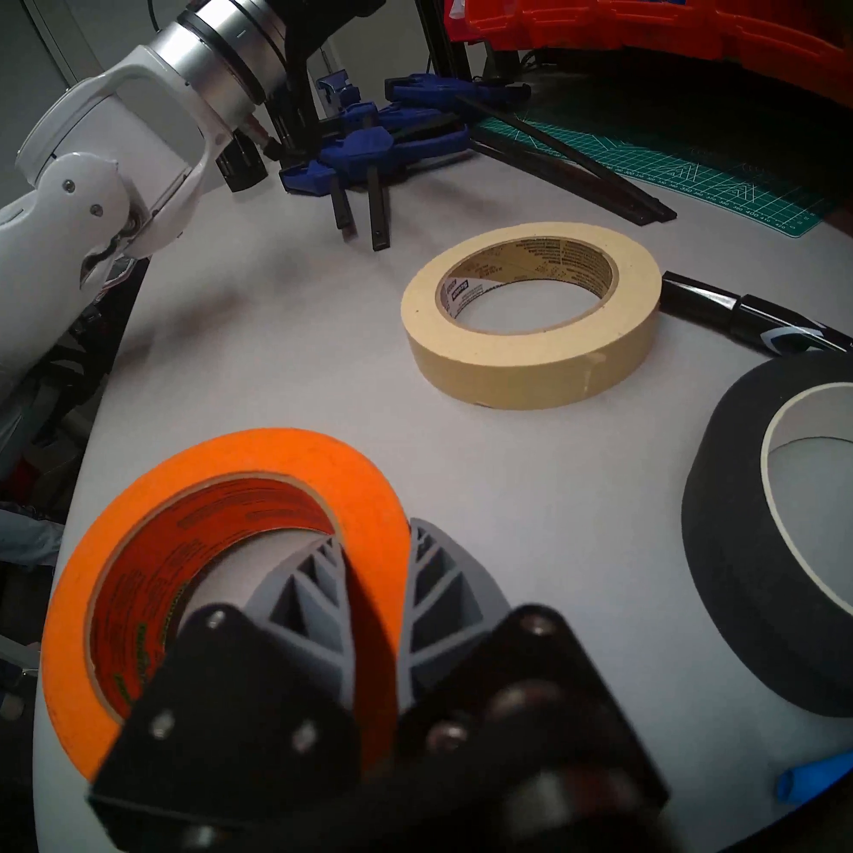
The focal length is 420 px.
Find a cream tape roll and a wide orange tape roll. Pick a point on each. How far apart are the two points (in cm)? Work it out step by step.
Cream tape roll: pixel (535, 370), depth ≈ 15.2 cm
Wide orange tape roll: pixel (218, 458), depth ≈ 14.8 cm
Offset across the image ≈ 11.9 cm
Depth offset = 15.2 − 14.8 = 0.4 cm
Total distance = √(offset across the image² + depth offset²) = √(11.9² + 0.4²) = 11.9 cm
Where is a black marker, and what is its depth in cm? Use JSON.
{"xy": [760, 322], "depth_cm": 13.9}
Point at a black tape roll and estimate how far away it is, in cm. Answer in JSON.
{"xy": [760, 595], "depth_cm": 7.9}
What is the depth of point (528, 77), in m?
0.596
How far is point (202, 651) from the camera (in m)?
0.064
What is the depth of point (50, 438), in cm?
145.5
